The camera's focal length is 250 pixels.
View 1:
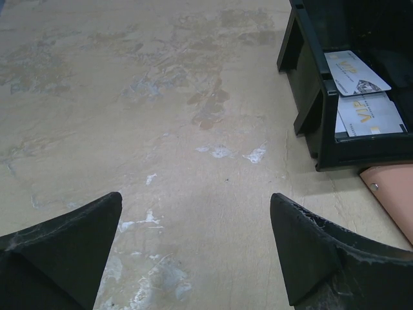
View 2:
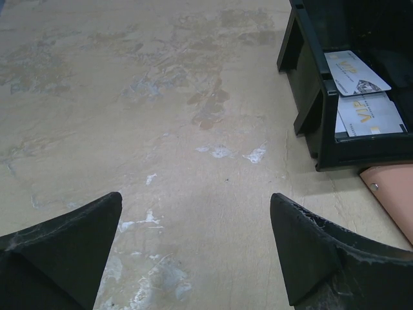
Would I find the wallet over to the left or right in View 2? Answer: right
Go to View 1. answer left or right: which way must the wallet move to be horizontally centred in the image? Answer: left
